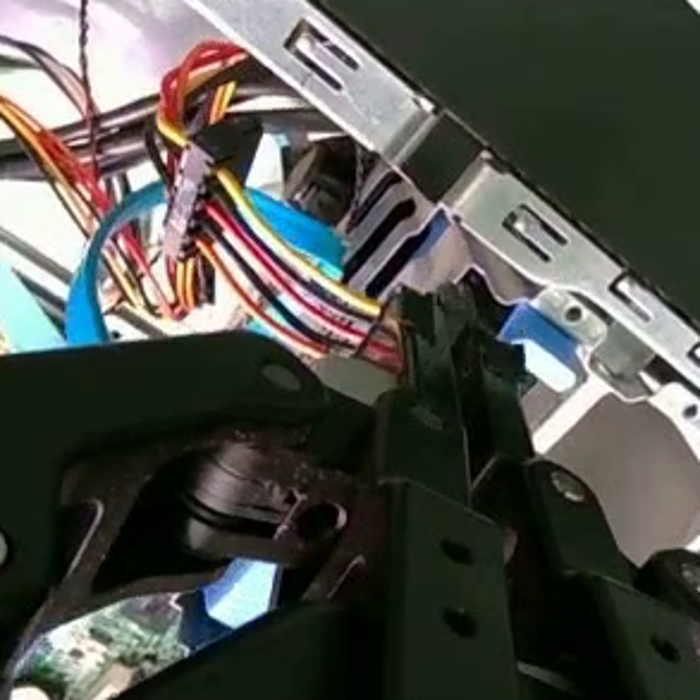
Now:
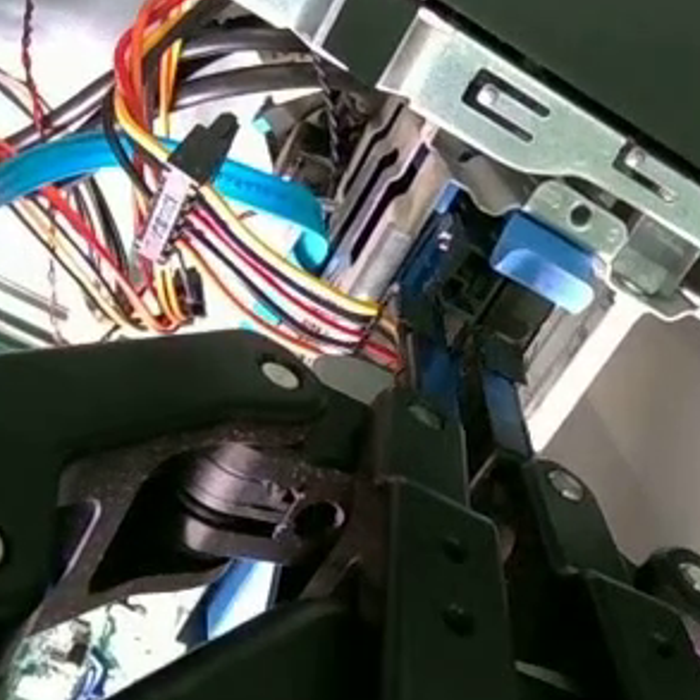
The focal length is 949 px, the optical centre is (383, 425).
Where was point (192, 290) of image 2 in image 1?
[205, 281]
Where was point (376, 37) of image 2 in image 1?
[443, 167]
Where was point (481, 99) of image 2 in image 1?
[516, 225]
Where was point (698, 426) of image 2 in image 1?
[630, 469]
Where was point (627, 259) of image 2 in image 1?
[603, 348]
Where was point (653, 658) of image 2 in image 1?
on the gripper
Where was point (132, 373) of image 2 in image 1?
on the gripper
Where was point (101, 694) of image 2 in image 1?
hidden
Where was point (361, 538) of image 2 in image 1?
on the gripper
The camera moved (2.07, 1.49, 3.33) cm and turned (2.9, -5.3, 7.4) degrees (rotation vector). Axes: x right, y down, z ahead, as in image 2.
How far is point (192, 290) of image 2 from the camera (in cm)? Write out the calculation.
Match in image 1: (205, 281)
Lens distortion: small
Corrected for the turn = (205, 281) rotated by (-2.9, 5.3, -7.4) degrees = (282, 349)
Disparity in x = 282 - 192 = 90 px
Pixels from centre = 282 - 383 = -101 px
Depth = (focal length * move right - pixels from centre * move ahead) / disparity = (949 * 2.07 - (-101) * 3.33) / 90 = (1964.43 - (-336.33)) / 90 = 2300.76 / 90 = 25.6 cm
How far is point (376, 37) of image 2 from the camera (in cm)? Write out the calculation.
Match in image 1: (443, 167)
Lens distortion: small
Corrected for the turn = (443, 167) rotated by (-2.9, 5.3, -7.4) degrees = (500, 205)
Disparity in y = 205 - 37 = 168 px
Pixels from centre = 205 - 425 = -220 px
Depth = (focal length * move down - pixels from centre * move ahead) / disparity = (949 * 1.49 - (-220) * 3.33) / 168 = (1414.01 - (-732.6)) / 168 = 2146.61 / 168 = 12.8 cm
